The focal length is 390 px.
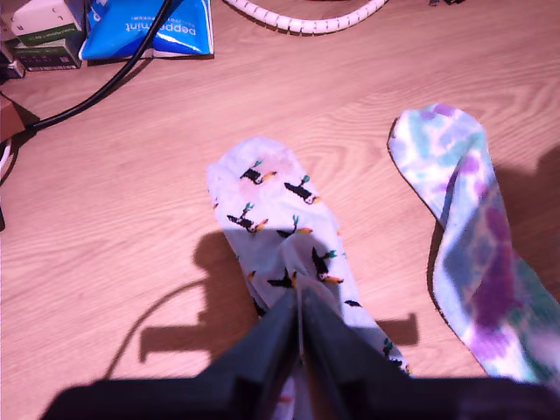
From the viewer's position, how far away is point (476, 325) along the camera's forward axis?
0.28 m

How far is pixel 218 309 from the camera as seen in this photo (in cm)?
29.0

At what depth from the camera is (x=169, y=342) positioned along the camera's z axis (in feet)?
0.93

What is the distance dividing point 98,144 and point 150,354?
0.600 feet

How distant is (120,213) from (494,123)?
0.33 m

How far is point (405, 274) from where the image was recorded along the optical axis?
30.0 cm

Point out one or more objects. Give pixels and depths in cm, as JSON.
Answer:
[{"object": "bird-patterned sock", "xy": [280, 235], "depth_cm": 27.5}, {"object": "packet", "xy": [144, 31], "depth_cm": 35.2}]

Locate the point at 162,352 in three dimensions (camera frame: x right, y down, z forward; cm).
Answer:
(-8.7, 9.7, 28.0)

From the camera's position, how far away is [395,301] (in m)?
0.29

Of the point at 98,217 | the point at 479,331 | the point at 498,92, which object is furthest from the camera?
the point at 498,92

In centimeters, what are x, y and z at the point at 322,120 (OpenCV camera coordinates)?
(3.2, -8.4, 35.2)

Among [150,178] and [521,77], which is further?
[521,77]

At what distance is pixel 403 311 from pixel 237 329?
0.12 meters

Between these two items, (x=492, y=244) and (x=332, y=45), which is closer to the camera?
(x=492, y=244)

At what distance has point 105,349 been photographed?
11.05 inches

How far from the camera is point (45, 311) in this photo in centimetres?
29.0

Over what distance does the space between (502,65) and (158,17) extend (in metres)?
0.32

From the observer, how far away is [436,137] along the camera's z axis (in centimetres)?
31.7
